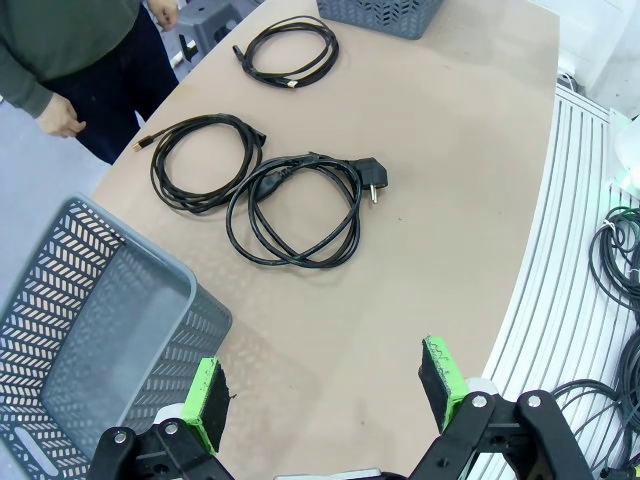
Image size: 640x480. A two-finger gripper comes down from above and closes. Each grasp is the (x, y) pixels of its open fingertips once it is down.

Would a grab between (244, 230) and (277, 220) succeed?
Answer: Yes

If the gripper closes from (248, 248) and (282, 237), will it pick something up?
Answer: No

